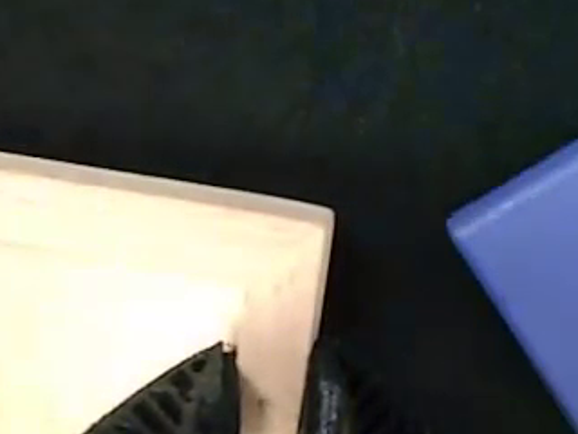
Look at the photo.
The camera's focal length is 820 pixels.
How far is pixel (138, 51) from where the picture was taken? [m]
Looks like 0.125 m.
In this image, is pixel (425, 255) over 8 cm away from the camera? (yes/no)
yes
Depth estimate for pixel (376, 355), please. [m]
The depth is 0.135 m.
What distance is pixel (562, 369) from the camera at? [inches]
4.9 in.
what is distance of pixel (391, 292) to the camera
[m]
Around 0.132 m.
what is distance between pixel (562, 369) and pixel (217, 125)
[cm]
I'd say 6.5 cm.
